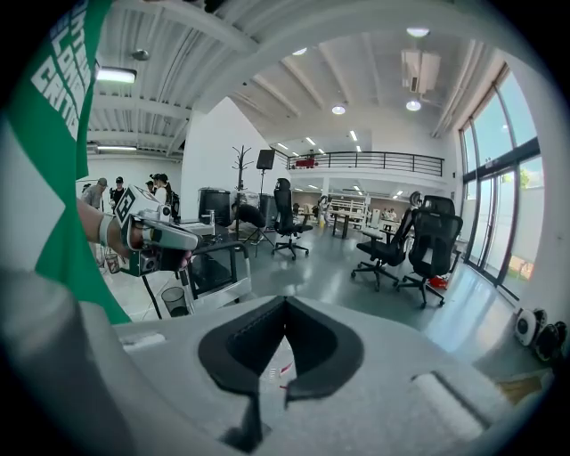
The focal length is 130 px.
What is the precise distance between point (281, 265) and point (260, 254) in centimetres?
48.8

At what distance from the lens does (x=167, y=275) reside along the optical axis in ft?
4.948

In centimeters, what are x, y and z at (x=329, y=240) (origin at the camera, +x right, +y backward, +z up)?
(110.2, -333.3, -31.1)

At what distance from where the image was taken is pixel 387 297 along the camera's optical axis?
1.211m

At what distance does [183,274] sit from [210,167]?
2326mm

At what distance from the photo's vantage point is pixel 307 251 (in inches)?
91.00

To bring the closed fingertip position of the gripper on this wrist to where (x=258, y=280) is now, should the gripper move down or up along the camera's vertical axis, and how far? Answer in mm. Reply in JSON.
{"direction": "down", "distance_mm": 562}

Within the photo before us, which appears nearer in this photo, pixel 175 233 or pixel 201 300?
pixel 175 233

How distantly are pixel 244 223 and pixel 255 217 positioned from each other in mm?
254

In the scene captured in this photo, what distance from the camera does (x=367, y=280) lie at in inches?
61.30

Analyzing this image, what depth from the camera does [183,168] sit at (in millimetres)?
1789

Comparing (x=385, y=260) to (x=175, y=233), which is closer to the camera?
(x=175, y=233)

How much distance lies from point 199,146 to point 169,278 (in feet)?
7.199

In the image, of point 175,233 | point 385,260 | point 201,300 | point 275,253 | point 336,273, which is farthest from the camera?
point 275,253

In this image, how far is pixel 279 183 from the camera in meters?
1.883

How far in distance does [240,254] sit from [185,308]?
1104 millimetres

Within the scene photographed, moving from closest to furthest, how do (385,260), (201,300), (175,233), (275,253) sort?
1. (175,233)
2. (201,300)
3. (385,260)
4. (275,253)

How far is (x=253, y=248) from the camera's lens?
7.884ft

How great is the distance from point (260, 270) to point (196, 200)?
5.488 ft

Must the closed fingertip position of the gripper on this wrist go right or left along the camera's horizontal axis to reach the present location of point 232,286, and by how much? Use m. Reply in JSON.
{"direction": "left", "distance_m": 0.390}

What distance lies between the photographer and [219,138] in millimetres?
2265

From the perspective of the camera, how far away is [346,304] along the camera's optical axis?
1175 millimetres

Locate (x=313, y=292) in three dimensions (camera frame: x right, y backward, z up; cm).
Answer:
(28.1, -134.4, -69.3)

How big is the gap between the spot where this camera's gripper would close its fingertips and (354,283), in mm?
1746

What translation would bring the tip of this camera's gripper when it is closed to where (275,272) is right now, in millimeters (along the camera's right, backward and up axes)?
(-138, -1590, -523)

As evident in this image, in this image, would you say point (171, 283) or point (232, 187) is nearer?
point (171, 283)

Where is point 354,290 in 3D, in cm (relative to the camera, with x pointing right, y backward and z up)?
(76.7, -136.1, -71.9)
